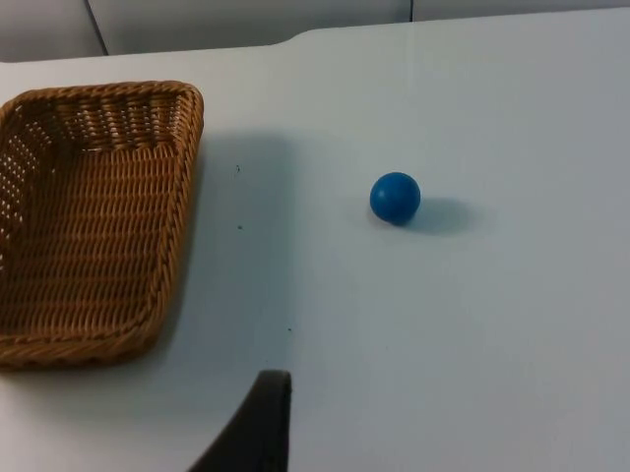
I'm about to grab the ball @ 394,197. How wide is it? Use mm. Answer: Maybe 42 mm.
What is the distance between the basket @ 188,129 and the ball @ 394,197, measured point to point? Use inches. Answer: approx 7.2 in
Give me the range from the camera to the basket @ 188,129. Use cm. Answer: 50.8 cm, roughly.
